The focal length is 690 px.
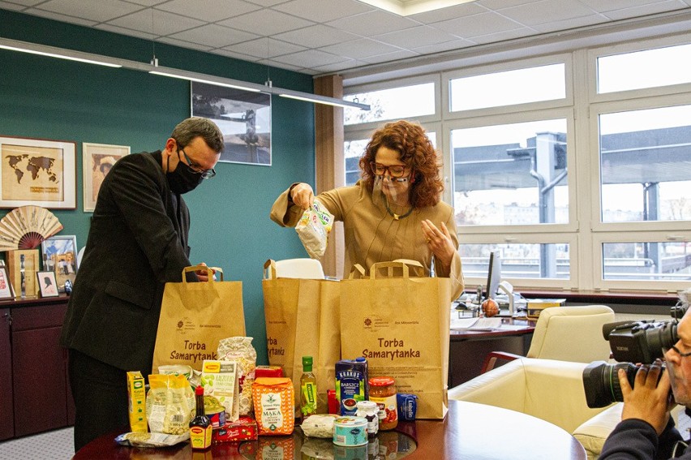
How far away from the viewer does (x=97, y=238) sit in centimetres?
206

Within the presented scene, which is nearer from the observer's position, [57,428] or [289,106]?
[57,428]

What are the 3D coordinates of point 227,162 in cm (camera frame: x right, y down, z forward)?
(-111, -64, 654)

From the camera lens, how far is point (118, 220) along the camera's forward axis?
81.3 inches

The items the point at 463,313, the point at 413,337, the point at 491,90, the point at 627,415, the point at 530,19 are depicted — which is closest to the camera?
the point at 627,415

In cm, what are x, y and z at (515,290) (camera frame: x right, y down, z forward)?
(149, 53, 609)

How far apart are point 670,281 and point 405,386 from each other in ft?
14.9

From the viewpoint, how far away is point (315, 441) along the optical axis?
63.1 inches

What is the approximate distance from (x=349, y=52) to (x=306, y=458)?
528 centimetres

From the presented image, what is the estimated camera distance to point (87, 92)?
5.50 meters

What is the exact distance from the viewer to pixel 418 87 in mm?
7012

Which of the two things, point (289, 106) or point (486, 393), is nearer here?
point (486, 393)

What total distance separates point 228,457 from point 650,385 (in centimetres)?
91

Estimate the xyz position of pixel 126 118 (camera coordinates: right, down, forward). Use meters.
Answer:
(-1.83, -0.93, 5.77)

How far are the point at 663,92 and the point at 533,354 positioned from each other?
125 inches

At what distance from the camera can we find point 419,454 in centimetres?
149

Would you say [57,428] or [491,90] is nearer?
[57,428]

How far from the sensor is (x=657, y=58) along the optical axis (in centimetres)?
568

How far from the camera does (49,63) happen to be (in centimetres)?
526

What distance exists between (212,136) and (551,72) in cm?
471

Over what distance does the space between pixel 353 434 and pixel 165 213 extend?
93cm

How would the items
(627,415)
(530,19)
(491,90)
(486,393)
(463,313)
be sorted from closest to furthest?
1. (627,415)
2. (486,393)
3. (463,313)
4. (530,19)
5. (491,90)

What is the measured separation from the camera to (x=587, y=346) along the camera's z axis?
3.52 metres
